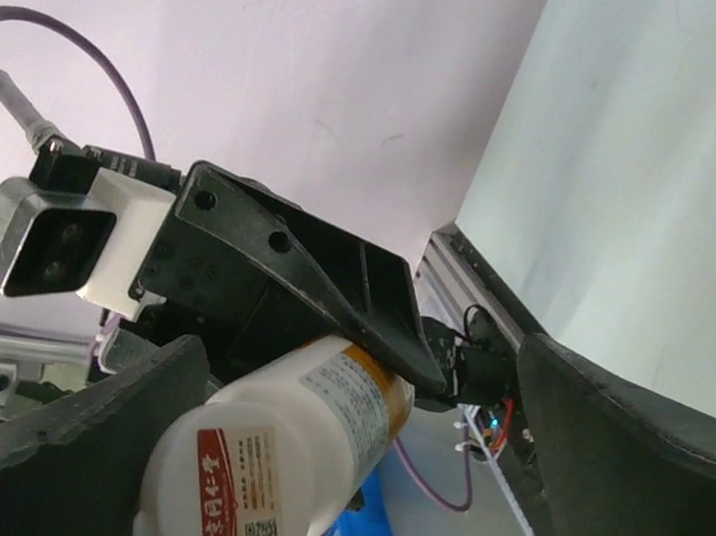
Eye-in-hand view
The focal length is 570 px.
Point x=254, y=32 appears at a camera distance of 0.712 m.
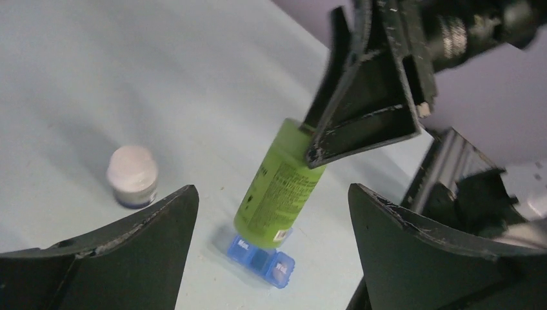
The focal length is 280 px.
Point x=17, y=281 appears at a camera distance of 0.049 m.
